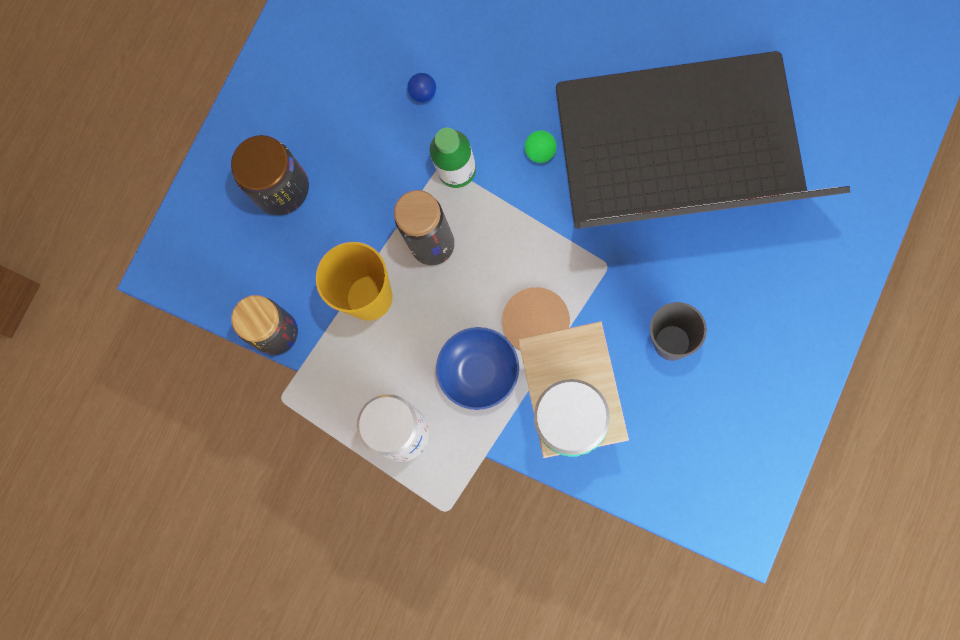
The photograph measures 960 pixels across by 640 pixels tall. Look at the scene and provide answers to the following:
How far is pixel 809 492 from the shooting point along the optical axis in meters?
1.988

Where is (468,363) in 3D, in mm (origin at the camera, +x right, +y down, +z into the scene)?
(-15, 57, 1371)

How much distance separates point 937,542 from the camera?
1.948 meters

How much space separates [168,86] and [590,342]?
1.440 metres

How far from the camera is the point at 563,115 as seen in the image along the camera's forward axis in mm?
1422

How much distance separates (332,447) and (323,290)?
0.840 m

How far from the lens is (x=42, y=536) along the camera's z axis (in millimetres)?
2109

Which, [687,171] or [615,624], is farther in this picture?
[615,624]

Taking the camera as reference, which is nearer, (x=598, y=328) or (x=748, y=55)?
(x=598, y=328)

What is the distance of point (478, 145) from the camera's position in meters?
1.437

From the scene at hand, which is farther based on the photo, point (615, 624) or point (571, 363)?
point (615, 624)

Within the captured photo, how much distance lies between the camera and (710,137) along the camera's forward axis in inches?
54.93

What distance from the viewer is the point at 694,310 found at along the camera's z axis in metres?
1.276

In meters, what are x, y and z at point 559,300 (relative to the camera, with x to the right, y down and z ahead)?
(0.104, -0.026, 1.377)

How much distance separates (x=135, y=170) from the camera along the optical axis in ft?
7.401

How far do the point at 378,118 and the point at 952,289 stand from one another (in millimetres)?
1228

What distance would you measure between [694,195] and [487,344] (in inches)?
13.20
